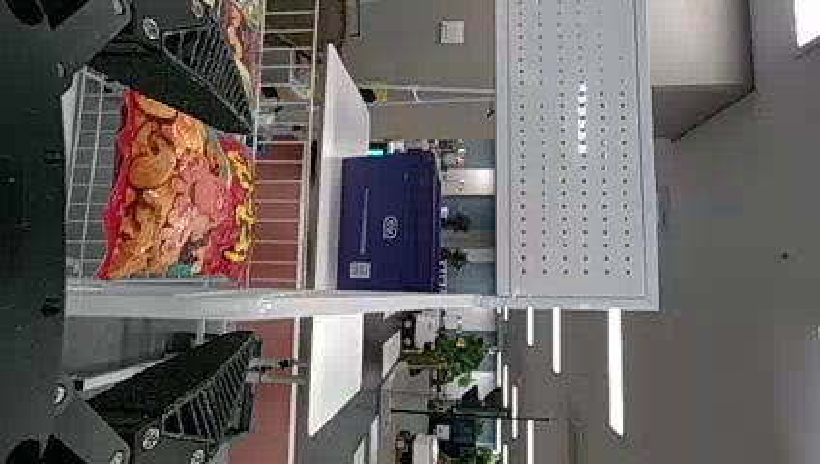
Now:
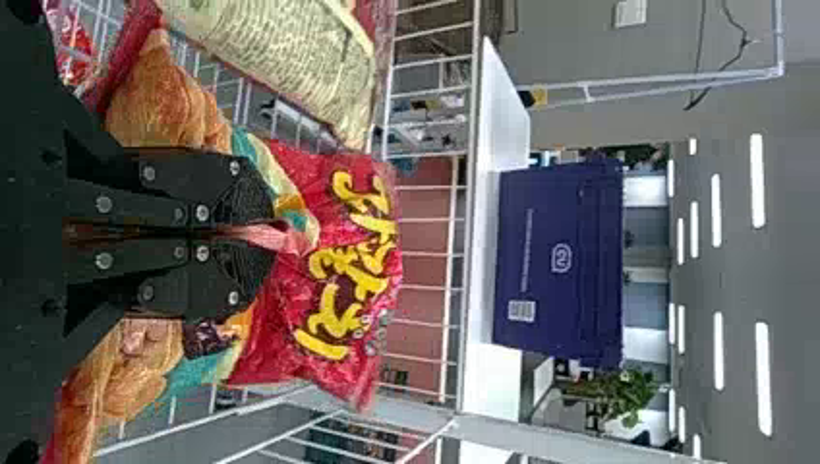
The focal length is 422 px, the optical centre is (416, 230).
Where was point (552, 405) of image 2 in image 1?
[399, 375]
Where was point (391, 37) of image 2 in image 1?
[259, 60]
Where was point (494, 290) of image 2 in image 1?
[338, 254]
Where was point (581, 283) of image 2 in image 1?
[404, 246]
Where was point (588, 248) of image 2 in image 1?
[410, 219]
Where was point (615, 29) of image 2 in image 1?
[440, 44]
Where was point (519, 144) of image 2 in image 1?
[359, 135]
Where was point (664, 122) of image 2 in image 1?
[478, 124]
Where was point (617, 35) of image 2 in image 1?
[441, 49]
